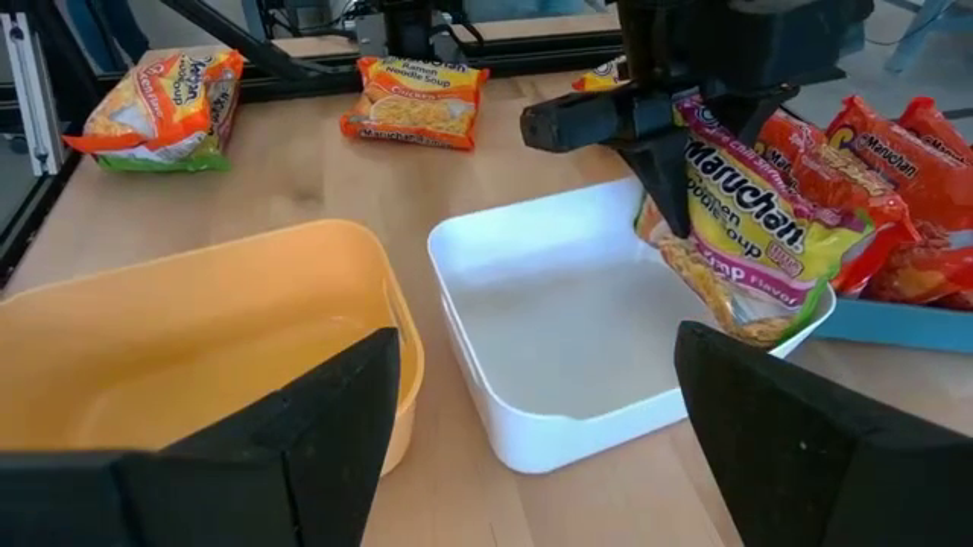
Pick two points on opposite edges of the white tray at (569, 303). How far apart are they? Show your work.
Physical span ≈ 17.0 cm
Edge pixels: (531, 201), (624, 441)
Span in pixels = sqrt((624 - 531)^2 + (441 - 201)^2) = 257 px
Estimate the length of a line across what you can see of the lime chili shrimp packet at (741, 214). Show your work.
Physical span ≈ 8.3 cm
Edge pixels: (690, 285), (774, 169)
Span in pixels = sqrt((774 - 690)^2 + (285 - 169)^2) = 143 px
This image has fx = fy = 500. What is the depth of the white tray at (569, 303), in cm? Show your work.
Depth = focal length * physical span / span in pixels = 500 * 17.0 / 257 = 33.1 cm
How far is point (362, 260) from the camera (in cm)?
31.4
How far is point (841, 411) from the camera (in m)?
0.069
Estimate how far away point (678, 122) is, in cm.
27.8
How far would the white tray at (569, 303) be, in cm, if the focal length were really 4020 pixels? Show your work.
Depth = focal length * physical span / span in pixels = 4020 * 17.0 / 257 = 265.9 cm
